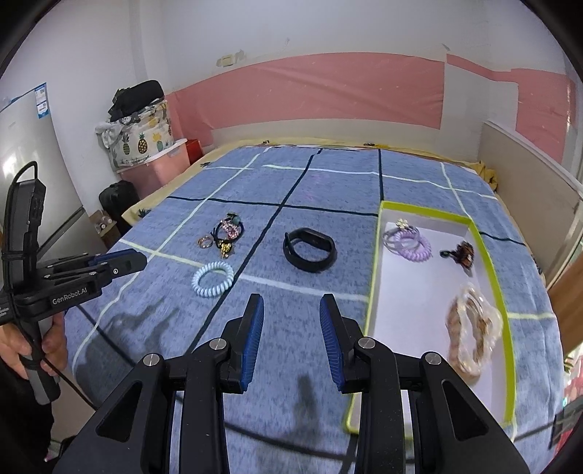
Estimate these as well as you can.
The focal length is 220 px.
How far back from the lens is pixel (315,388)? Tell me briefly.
I'd estimate 15.4 centimeters.
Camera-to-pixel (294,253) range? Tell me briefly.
Around 25.7 centimeters.
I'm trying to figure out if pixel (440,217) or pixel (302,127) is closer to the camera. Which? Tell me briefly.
That would be pixel (440,217).
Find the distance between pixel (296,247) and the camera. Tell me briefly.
Looks like 28.4 centimeters.
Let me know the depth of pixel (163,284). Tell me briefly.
Looks like 25.5 centimeters.
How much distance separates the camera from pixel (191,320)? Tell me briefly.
21.2 centimeters from the camera.
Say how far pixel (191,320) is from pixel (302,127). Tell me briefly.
Roughly 147.9 centimeters.
